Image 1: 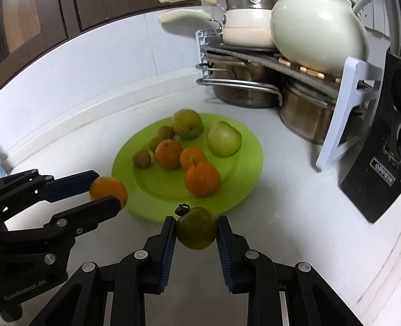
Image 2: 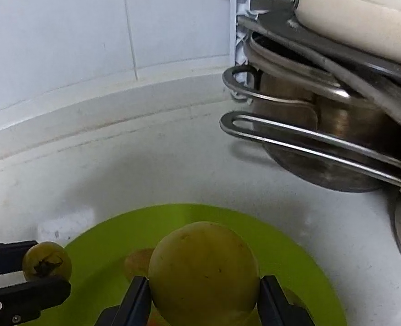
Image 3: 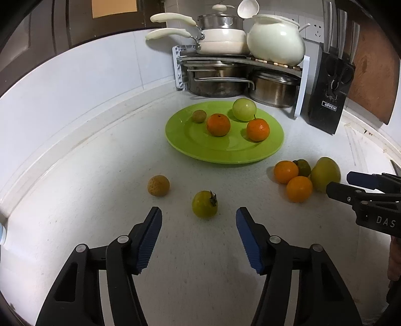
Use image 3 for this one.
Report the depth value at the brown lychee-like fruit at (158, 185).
17.9 centimetres from the camera.
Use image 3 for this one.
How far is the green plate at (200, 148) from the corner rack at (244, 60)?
Roughly 26.8 centimetres.
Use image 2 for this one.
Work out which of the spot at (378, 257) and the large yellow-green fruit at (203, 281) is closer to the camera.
The large yellow-green fruit at (203, 281).
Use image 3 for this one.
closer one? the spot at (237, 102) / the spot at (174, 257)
The spot at (174, 257) sits closer.
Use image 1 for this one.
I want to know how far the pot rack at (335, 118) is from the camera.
It's about 15.6 centimetres away.
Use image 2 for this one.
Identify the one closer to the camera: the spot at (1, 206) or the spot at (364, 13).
That's the spot at (364, 13).
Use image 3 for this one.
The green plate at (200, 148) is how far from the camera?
Looks like 23.2 centimetres.
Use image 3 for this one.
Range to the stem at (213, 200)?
Close to 15.5 centimetres.
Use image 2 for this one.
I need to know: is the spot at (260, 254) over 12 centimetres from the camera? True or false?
True
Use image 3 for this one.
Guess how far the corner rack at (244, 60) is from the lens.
Maybe 29.7 centimetres.
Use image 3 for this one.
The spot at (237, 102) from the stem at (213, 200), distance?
Just about 21.7 centimetres.
